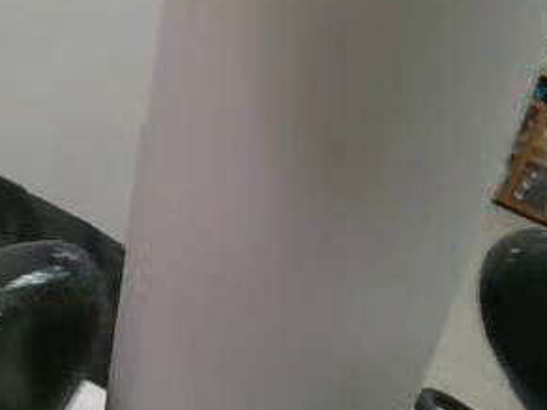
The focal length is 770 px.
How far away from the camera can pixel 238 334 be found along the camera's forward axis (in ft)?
0.244

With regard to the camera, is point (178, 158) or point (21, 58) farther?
point (21, 58)

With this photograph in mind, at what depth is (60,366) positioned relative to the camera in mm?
79

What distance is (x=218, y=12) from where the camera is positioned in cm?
6.3

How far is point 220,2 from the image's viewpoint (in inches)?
2.47

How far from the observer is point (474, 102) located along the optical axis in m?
0.065

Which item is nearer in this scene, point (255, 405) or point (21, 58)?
point (255, 405)

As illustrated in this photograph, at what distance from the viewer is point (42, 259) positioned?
9.0 centimetres

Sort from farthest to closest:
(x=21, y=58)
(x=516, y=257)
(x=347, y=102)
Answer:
1. (x=21, y=58)
2. (x=516, y=257)
3. (x=347, y=102)

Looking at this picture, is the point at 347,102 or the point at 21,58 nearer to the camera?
the point at 347,102

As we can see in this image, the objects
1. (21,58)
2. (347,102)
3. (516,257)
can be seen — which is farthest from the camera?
(21,58)

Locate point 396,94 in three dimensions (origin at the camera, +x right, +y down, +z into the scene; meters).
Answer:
(0.010, -0.009, 0.062)

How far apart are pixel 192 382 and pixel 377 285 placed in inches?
0.87

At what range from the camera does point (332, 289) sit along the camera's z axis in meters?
0.072

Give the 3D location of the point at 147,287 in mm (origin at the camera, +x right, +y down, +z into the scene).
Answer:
(-13, 9, 79)

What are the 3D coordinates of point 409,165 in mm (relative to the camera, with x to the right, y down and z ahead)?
(11, -3, 66)

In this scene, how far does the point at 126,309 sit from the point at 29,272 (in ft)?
0.039

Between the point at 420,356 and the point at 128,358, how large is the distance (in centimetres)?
3.2

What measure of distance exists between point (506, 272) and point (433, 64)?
4.3 centimetres

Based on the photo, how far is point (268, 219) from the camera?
0.068 m

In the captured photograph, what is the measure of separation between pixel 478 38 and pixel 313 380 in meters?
0.036

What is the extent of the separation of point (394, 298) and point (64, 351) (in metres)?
0.035

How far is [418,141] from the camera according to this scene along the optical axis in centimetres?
6.5
